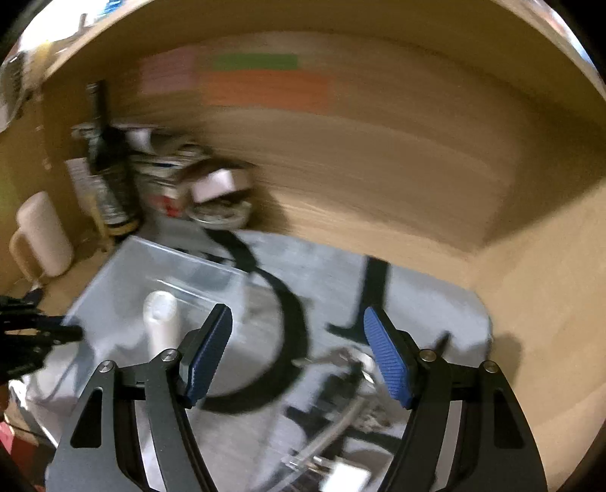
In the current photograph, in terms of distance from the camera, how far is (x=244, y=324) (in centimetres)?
26.6

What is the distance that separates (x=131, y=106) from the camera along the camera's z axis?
1.131ft

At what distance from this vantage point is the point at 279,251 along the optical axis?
1.178ft

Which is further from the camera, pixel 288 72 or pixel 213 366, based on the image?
pixel 288 72

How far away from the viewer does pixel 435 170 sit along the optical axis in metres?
0.289

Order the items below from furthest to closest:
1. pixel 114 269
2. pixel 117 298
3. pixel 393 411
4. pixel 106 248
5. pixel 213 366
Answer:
pixel 106 248 > pixel 117 298 > pixel 114 269 > pixel 393 411 > pixel 213 366

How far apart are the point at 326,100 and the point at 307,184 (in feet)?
0.470

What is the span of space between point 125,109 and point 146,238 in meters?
0.335

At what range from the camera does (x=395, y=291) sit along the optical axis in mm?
315

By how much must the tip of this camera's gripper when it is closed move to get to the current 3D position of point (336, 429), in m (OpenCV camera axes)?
(0.036, 0.132, 0.043)

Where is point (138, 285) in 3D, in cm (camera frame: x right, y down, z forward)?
(-21.8, 4.7, 26.5)

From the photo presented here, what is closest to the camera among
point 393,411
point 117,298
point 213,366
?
point 213,366

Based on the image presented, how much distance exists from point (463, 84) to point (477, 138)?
0.082 meters

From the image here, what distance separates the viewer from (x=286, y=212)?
0.418 metres

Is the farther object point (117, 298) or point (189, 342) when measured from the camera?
point (117, 298)

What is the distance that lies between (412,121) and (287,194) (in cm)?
23.7

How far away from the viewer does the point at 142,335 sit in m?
0.228

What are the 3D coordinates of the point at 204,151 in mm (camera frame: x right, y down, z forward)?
(-164, -178, 367)

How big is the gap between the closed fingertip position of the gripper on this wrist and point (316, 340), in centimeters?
14.8

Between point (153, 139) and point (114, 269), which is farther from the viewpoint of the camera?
point (153, 139)

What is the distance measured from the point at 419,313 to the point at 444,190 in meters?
0.190

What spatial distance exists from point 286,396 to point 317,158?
324 millimetres

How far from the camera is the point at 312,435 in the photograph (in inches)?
6.91

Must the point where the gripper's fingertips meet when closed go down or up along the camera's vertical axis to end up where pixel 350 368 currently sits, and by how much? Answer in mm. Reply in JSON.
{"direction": "down", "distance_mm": 92}

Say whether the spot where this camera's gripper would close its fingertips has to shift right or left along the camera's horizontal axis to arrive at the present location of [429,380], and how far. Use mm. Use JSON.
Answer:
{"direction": "right", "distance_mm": 41}

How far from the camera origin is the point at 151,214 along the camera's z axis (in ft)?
1.133

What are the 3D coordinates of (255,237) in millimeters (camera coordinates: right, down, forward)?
(-65, -22, 365)
